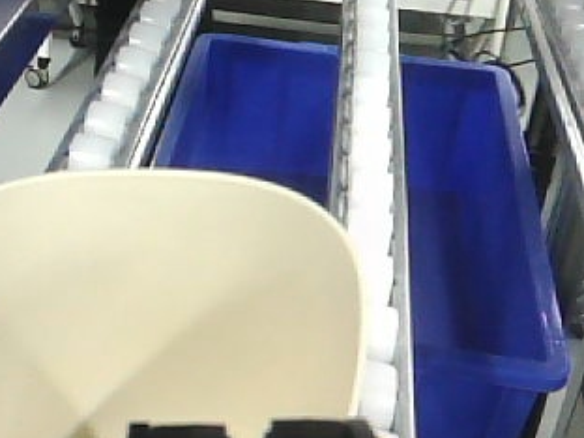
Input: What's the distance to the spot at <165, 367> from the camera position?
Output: About 295 mm
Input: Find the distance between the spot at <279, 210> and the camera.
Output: About 265 mm
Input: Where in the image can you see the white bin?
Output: <81, 360>
